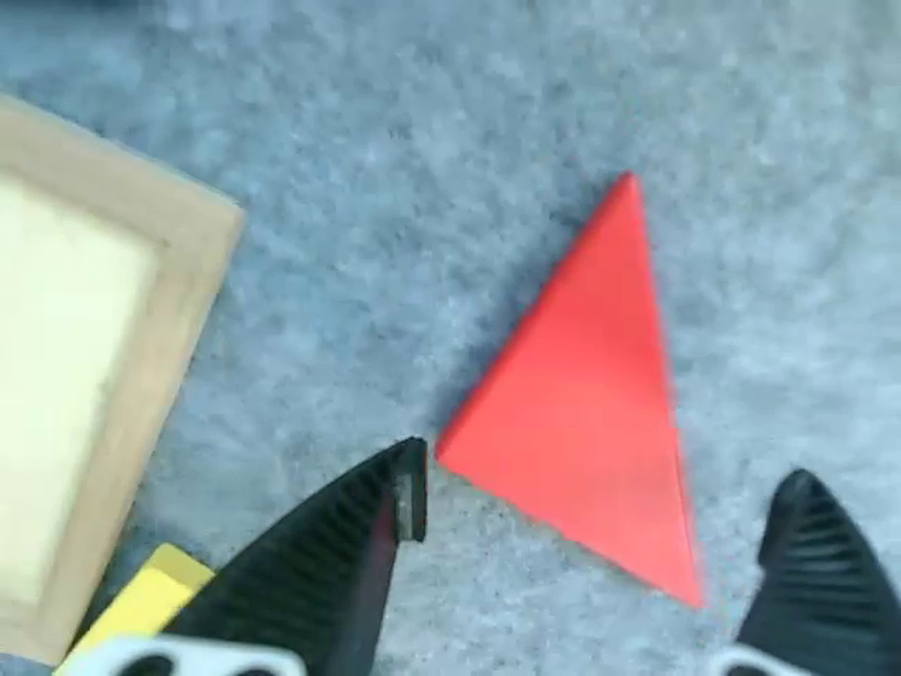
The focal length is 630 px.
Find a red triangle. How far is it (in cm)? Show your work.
Location: (565, 433)
Endpoints: (452, 423), (667, 390)
Size in the image = sqrt((667 - 452)^2 + (423 - 390)^2) = 218 px
True size: about 4.5 cm
Depth = focal length * true size / size in the image = 630 * 4.5 / 218 = 13.0 cm
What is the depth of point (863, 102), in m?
0.114
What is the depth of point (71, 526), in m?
0.140
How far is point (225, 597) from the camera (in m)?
0.083
